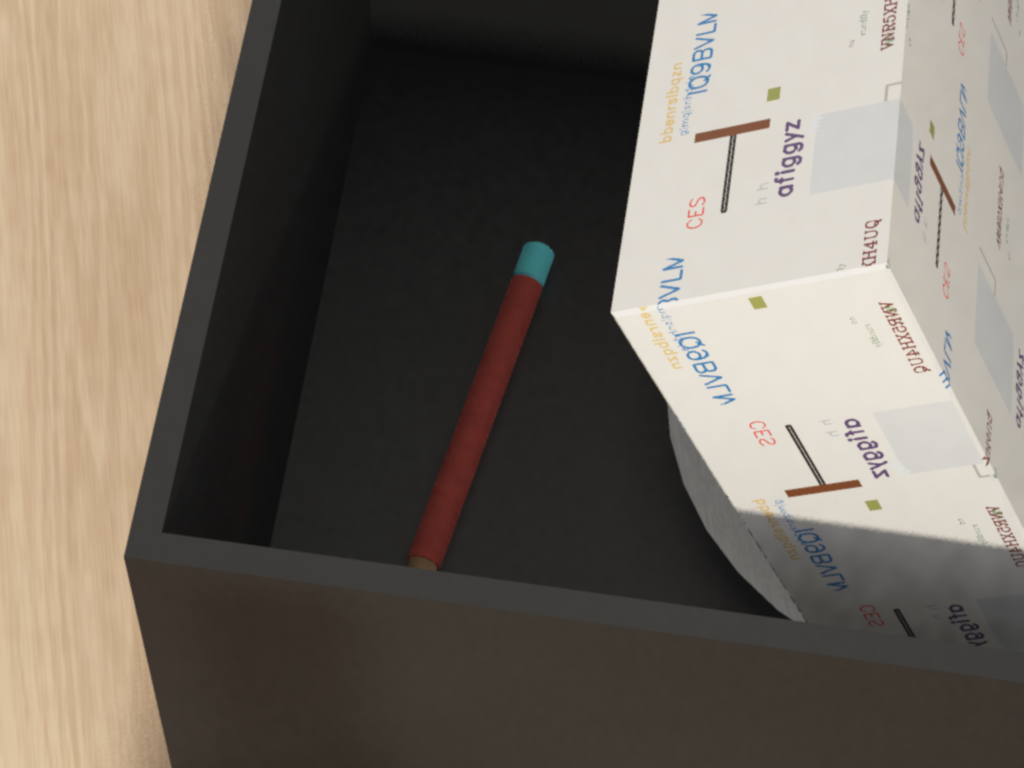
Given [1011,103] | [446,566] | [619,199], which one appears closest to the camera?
[1011,103]

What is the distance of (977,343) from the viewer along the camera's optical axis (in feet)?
2.003

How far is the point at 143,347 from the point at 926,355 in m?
0.304

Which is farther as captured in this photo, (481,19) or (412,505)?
(481,19)

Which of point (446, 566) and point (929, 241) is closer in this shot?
point (929, 241)

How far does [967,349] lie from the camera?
1.977 feet

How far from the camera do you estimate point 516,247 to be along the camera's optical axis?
2.727 feet

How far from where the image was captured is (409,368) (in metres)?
0.811

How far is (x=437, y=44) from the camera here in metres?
0.858

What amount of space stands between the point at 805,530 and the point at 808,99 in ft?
0.323

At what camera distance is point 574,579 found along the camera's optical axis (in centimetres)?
78.0

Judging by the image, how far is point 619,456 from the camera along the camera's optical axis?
0.799 metres

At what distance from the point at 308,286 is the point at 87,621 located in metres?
0.110

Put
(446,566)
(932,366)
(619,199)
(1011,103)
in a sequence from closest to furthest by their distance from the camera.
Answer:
(932,366) → (1011,103) → (446,566) → (619,199)

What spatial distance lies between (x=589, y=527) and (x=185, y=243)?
0.488ft

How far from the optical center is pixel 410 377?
31.87 inches

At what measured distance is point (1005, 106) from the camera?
66.6 centimetres

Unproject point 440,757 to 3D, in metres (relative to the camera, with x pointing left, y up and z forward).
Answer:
(0.017, -0.088, 0.671)

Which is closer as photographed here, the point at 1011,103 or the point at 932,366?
the point at 932,366

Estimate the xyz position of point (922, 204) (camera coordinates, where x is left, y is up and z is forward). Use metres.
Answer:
(-0.085, 0.037, 0.588)

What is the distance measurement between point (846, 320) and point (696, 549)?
221 mm

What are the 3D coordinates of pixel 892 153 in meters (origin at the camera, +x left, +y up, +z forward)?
(-0.077, 0.047, 0.577)

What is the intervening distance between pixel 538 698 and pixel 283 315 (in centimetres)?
15.8
